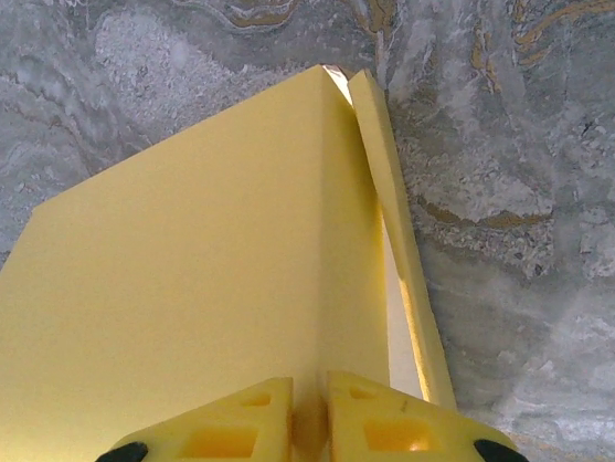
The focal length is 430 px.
proximity winner pixel (597, 161) vs pixel (12, 417) ... pixel (597, 161)
proximity winner pixel (124, 321) vs pixel (297, 272) ... pixel (297, 272)
pixel (248, 206) depth estimate (centimeters) ... 11.9
range pixel (297, 272) to pixel (12, 417) (centimeters) ... 12.0
pixel (191, 352) depth from viewpoint (centimeters) ... 11.0
pixel (526, 200) range from camera (centimeters) ... 12.8
Euclidean distance pixel (248, 206) to pixel (191, 352) (centimeters) ... 4.1
distance from pixel (124, 321) to pixel (526, 200) (centimeters) ... 12.6
